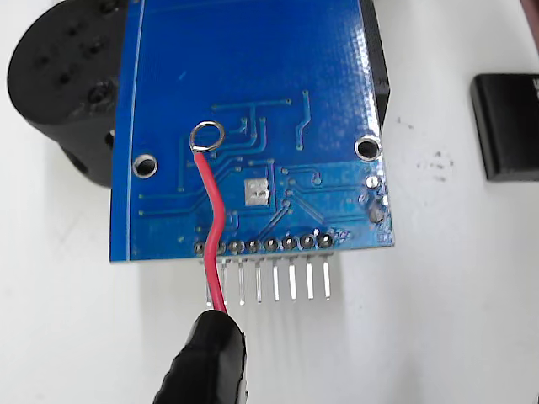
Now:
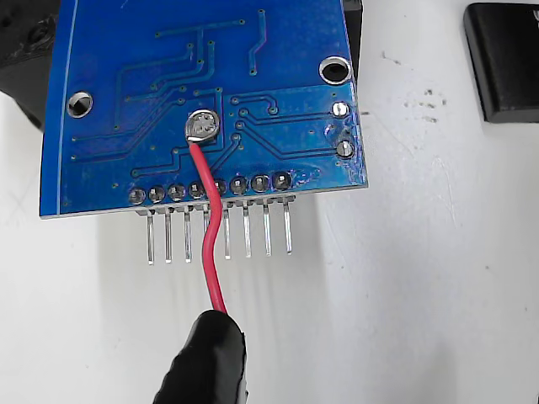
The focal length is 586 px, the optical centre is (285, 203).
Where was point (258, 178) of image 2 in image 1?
[307, 237]
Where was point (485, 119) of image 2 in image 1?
[487, 178]
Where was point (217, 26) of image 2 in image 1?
[268, 103]
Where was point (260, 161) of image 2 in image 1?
[306, 223]
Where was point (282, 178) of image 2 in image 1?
[326, 238]
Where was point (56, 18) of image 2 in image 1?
[117, 83]
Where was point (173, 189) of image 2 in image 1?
[233, 245]
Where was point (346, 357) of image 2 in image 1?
[362, 385]
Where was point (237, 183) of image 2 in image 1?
[289, 241]
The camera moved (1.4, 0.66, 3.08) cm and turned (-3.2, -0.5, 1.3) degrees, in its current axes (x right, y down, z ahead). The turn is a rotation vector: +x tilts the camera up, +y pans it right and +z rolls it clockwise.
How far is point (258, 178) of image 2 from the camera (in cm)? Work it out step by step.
Match in image 1: (307, 237)
Lens distortion: small
Without the rotation = (307, 237) rotated by (3.2, 0.5, -1.3) degrees = (312, 204)
Disparity in x = 312 - 258 = 54 px
Pixels from centre = 312 - 285 = 27 px
Depth = (focal length * move right - pixels from centre * move ahead) / disparity = (586 * 1.4 - 27 * 3.08) / 54 = (820.4 - 83.16) / 54 = 737.24 / 54 = 13.7 cm
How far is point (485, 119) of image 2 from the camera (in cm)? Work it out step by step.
Match in image 1: (487, 178)
Lens distortion: too large to triangulate
Estimated depth ≈ 22.0 cm
